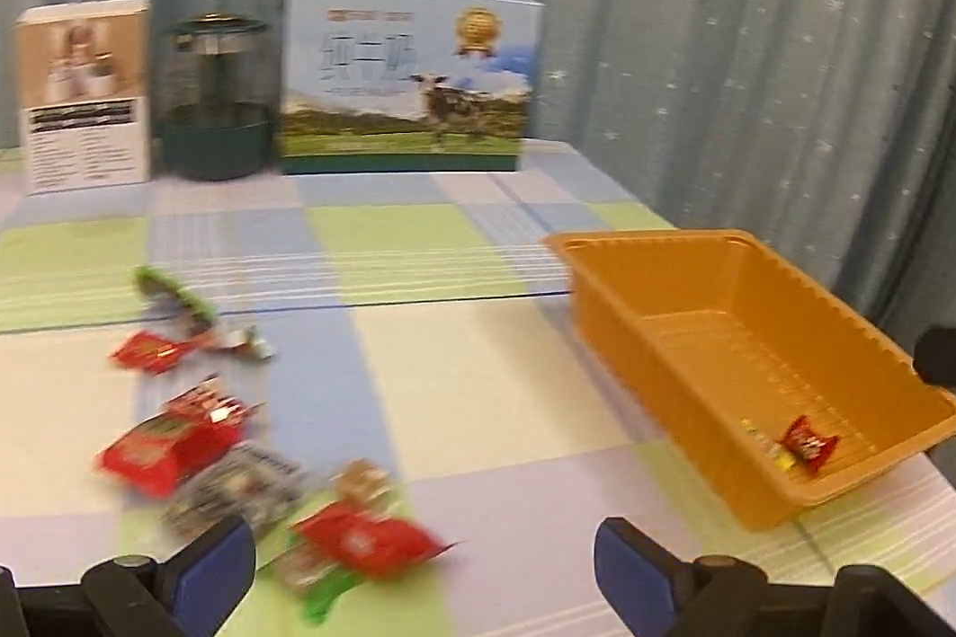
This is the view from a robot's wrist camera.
which one is shorter in length in real life, the red pouch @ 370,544 or the small carton @ 81,53?

the red pouch

Which way, left or right, should the red pouch be dragged across the image to reach the red candy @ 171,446?

left

Picture-wise, does getting the red pouch to the orange plastic tray @ 720,337 require moving it down or up?

up

What displacement of the small carton @ 81,53, in camera-frame left/right, up/down and forward/back, would make it coincide with the orange plastic tray @ 720,337? Answer in millimetres.

right: 577mm / down: 281mm / back: 26mm

To drag the red candy across to the small carton @ 81,53, does it go up or down in the image?

up

Seen from the camera, does the small carton @ 81,53 appear farther or closer than the red pouch?

farther

